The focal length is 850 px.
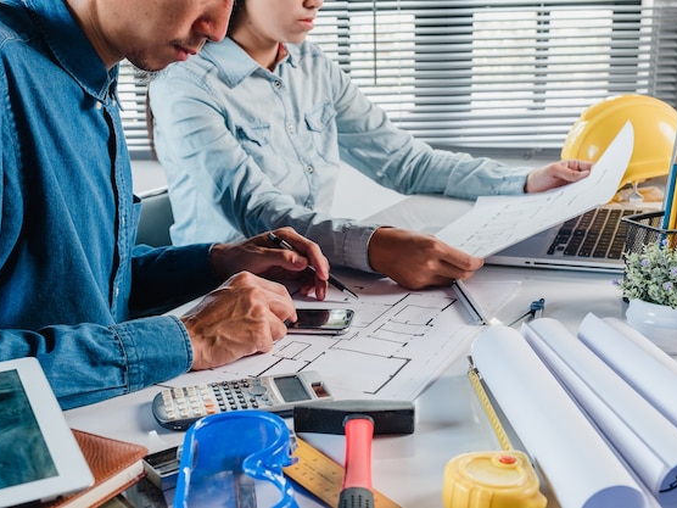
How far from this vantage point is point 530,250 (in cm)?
135

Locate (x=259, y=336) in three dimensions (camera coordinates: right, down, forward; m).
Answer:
(-0.09, 0.09, 0.95)

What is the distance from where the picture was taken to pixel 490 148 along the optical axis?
8.68ft

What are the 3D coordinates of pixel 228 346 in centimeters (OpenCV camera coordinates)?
(-12, 10, 93)

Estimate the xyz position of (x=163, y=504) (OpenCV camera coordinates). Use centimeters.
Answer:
(-13, 19, 64)

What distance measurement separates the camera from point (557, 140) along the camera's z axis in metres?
2.61

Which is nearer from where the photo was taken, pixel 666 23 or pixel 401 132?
pixel 401 132

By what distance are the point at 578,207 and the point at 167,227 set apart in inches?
35.7

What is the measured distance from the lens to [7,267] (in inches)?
38.3

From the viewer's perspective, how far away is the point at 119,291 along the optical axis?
3.95 feet

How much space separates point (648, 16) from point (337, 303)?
69.2 inches

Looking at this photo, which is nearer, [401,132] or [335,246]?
[335,246]

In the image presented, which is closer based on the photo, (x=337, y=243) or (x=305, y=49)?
(x=337, y=243)

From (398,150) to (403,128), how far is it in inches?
28.2

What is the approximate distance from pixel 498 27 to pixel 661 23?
0.47m

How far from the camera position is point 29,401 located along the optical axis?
0.65 m

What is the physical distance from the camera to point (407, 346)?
38.3 inches

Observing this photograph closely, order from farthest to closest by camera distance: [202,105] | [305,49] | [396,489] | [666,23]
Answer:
1. [666,23]
2. [305,49]
3. [202,105]
4. [396,489]

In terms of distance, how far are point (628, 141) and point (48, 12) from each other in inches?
38.3

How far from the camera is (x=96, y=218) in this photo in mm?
1077

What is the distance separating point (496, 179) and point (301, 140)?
43 cm

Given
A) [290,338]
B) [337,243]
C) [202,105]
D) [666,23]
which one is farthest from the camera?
[666,23]

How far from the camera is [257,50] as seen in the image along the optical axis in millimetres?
1771
